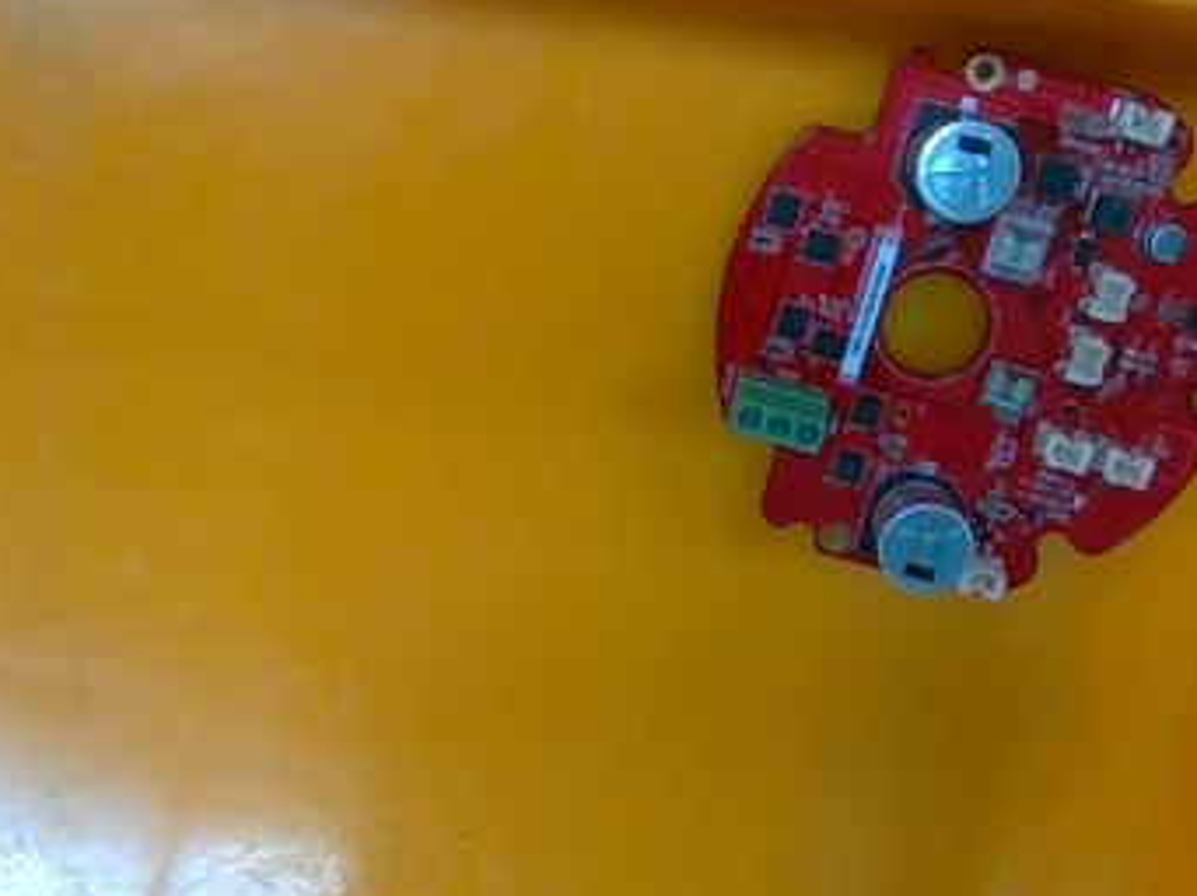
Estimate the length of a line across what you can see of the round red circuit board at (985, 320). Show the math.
True size ≈ 8.7 cm
Edges: (917, 588), (1048, 76)
Apparent size = √((1048 - 917)² + (588 - 76)²) = 528 px
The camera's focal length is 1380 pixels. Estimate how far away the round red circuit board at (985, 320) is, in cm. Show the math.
Distance from the camera = focal length · true size / apparent size = 1380 · 8.7 / 528 = 22.7 cm
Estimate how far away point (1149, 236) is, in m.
0.226
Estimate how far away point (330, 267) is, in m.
0.234
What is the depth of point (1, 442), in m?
0.240
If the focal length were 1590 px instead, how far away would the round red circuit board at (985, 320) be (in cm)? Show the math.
Distance from the camera = focal length · true size / apparent size = 1590 · 8.7 / 528 = 26.2 cm
